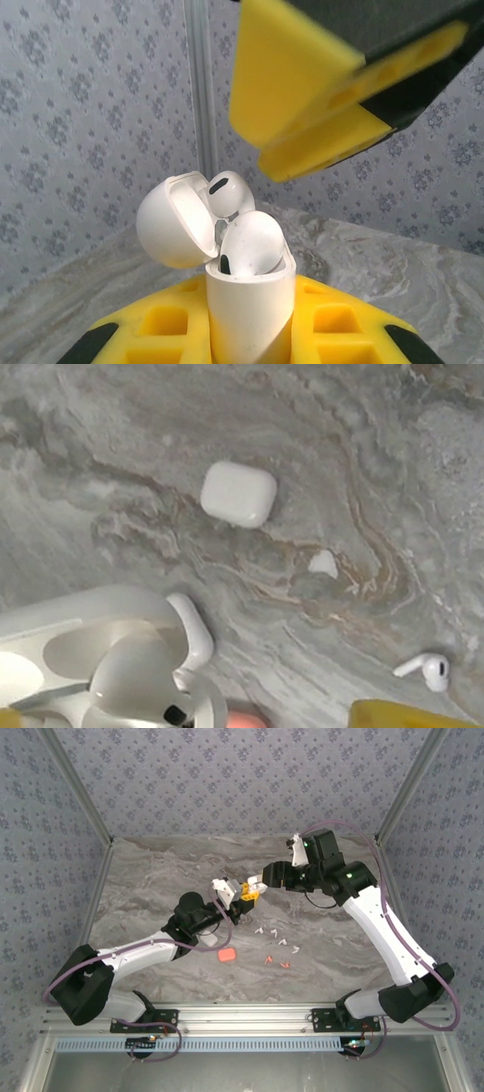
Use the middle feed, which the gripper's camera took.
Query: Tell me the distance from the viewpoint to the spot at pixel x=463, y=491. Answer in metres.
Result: 0.371
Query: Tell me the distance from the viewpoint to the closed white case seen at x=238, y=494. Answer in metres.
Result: 0.425
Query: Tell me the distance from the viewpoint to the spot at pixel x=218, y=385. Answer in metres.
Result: 0.472
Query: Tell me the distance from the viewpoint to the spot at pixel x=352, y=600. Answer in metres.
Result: 0.395
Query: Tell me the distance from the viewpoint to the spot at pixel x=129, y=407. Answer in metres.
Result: 0.516
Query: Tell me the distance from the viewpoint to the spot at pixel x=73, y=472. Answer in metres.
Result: 0.538
